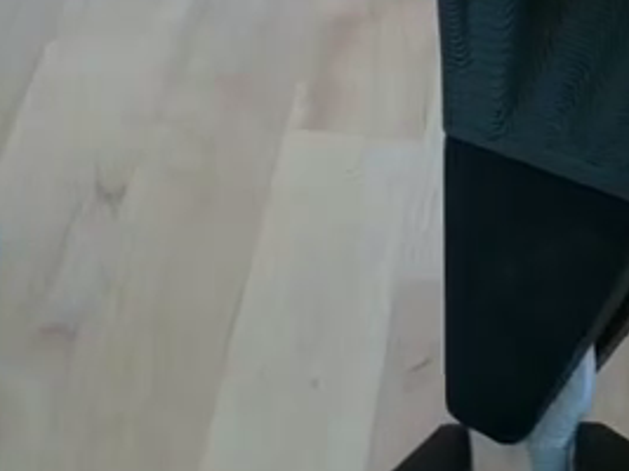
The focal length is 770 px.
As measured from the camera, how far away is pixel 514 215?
0.089 metres

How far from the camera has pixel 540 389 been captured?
9.0 cm

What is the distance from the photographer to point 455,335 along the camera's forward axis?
9.6 centimetres

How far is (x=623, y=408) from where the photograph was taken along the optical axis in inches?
8.01

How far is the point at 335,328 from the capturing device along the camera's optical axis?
23.0cm

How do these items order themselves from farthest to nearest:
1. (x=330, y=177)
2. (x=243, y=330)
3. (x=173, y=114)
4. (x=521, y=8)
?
(x=173, y=114) > (x=330, y=177) > (x=243, y=330) > (x=521, y=8)

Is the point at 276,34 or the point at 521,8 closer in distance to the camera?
the point at 521,8

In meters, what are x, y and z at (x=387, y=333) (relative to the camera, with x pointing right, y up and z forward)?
(0.022, -0.029, 0.227)

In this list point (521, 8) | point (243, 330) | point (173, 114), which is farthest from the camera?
point (173, 114)

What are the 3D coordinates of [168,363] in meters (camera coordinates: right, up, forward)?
(-0.042, -0.038, 0.234)

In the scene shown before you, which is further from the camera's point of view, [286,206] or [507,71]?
[286,206]

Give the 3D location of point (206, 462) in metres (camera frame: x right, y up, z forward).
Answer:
(-0.030, -0.064, 0.217)

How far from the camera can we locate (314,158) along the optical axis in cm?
26.1

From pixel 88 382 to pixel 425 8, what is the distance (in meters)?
0.172

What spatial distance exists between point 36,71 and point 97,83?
0.93 inches

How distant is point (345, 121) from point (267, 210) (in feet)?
0.137

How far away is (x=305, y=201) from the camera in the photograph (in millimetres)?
253

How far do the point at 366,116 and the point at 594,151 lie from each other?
186 mm

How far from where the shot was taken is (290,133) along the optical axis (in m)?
0.267

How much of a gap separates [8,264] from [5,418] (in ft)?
0.165

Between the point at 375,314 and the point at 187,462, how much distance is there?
68mm

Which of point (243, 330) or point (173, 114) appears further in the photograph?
point (173, 114)

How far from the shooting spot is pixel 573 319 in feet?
0.283
